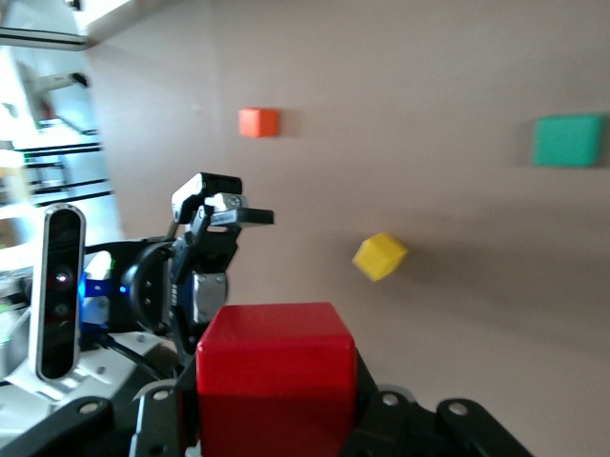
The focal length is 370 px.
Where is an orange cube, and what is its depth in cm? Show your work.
Location: (259, 123)
Opposite edges: (259, 108), (259, 136)
Apparent span = 136 - 108 = 28 px
Real span ~ 5.2 cm
Distance = focal length * real span / apparent span = 370 * 5.2 / 28 = 68.7 cm
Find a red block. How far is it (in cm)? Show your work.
Location: (276, 364)
Opposite edges: (197, 380), (355, 380)
Apparent span = 355 - 197 = 158 px
Real span ~ 5.0 cm
Distance = focal length * real span / apparent span = 370 * 5.0 / 158 = 11.7 cm
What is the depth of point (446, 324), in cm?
55.9
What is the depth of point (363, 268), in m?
0.589
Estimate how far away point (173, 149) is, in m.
0.990
